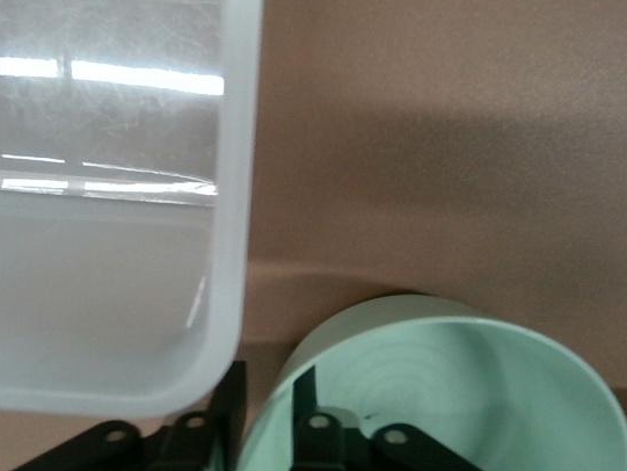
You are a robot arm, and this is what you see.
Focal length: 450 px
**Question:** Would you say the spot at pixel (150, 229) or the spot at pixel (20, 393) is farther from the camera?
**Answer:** spot at pixel (150, 229)

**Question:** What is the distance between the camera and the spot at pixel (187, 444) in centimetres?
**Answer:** 10.7

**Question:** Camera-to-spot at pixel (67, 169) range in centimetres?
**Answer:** 14.7

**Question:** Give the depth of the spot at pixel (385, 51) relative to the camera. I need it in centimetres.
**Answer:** 14.4

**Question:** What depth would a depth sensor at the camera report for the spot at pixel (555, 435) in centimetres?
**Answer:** 14.1

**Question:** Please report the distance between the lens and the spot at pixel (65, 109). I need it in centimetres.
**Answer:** 14.3

